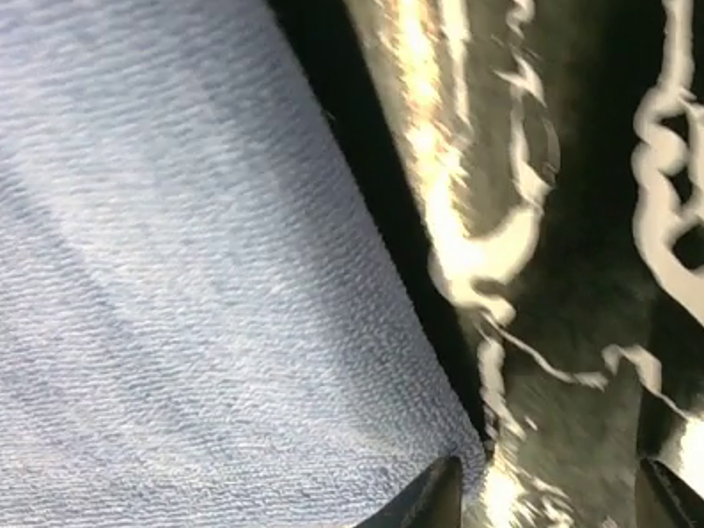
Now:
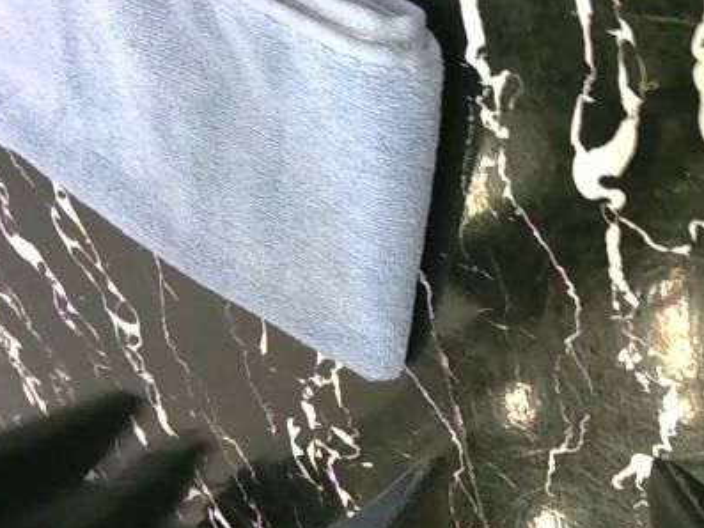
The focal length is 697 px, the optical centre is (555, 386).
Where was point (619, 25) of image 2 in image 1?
[517, 67]
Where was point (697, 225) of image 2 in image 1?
[619, 355]
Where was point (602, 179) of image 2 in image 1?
[476, 282]
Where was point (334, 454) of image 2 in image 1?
out of view
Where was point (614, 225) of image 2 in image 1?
[494, 342]
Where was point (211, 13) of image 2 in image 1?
out of view
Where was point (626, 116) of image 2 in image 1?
[521, 202]
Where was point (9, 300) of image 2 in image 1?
out of view
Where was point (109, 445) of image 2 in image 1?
out of view
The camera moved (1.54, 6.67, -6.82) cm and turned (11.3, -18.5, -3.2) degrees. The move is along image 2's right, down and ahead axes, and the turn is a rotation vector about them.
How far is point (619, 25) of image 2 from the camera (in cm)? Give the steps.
Match in image 1: (517, 67)
Lens distortion: small
Corrected for the turn = (517, 67) rotated by (-11.3, 18.5, 3.2) degrees = (756, 218)
Disparity in y = 218 - 25 = 193 px
Pixels from centre = 218 - 386 = -168 px
Depth = (focal length × move down - pixels from centre × move ahead) / disparity = (697 × 6.67 - (-168) × (-6.82)) / 193 = (4648.99 - 1145.76) / 193 = 3503.23 / 193 = 18.2 cm
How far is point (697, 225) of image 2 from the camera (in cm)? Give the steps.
Match in image 1: (619, 355)
Lens distortion: small
Corrected for the turn = (619, 355) rotated by (-11.3, 18.5, 3.2) degrees = (862, 509)
Disparity in y = 509 - 225 = 284 px
Pixels from centre = 509 - 386 = 123 px
Depth = (focal length × move down - pixels from centre × move ahead) / disparity = (697 × 6.67 - 123 × (-6.82)) / 284 = (4648.99 - (-838.86)) / 284 = 5487.85 / 284 = 19.3 cm
